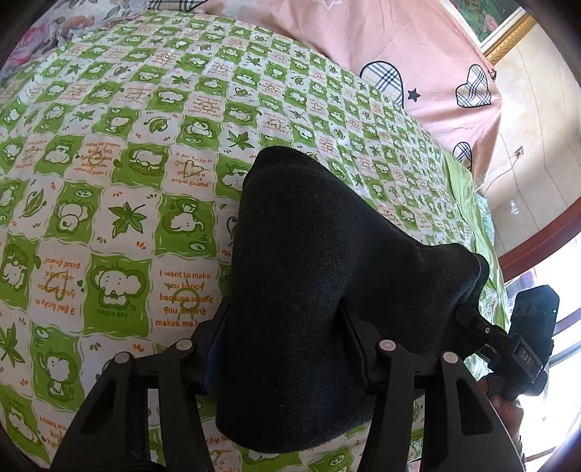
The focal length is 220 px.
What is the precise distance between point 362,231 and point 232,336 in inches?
3.81

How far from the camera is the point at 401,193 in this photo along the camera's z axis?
31.9cm

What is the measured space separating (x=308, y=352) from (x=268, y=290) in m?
0.032

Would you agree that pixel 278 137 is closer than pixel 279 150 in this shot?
No

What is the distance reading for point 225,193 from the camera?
0.160m

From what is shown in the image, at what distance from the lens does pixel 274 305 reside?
0.301ft

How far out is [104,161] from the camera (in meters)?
0.116

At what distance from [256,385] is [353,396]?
0.054 metres

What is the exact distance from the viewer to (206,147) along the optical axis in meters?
0.170

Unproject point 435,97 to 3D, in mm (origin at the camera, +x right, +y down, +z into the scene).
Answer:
(454, -441, 453)

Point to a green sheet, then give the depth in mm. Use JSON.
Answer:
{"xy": [469, 206], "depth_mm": 566}

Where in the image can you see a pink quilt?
(399, 47)

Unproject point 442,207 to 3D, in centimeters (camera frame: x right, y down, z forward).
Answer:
(33.0, -7.5, 38.5)

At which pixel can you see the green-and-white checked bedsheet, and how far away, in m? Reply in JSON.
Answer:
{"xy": [108, 181], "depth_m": 0.113}

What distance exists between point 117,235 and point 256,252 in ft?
0.284

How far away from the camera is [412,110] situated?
0.494m

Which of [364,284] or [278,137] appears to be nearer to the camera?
[364,284]

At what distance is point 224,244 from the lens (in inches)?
5.58

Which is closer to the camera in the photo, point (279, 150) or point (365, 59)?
point (279, 150)

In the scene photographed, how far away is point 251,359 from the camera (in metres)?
0.082
